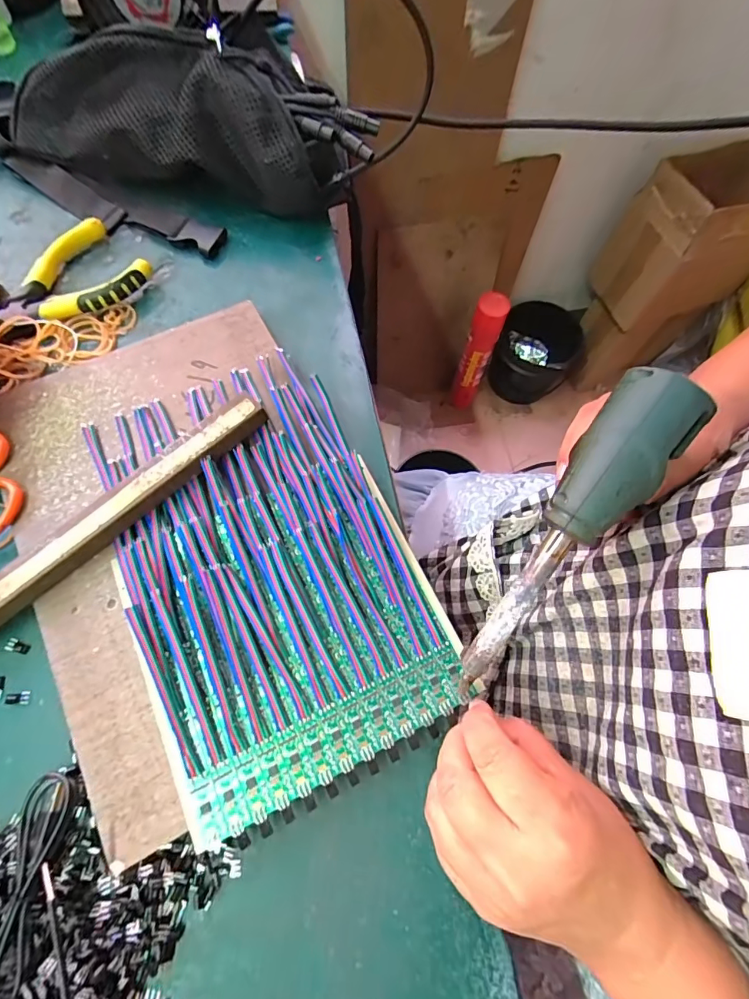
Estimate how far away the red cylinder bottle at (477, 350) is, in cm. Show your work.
Opposite edges: (499, 293), (454, 406)
Physical span ≈ 29.6 cm
Span in pixels = sqrt((499 - 454)^2 + (406 - 293)^2) = 122 px
Focal length ≈ 450 px
Distance = focal length * physical span / span in pixels = 450 * 29.6 / 122 = 109.2 cm
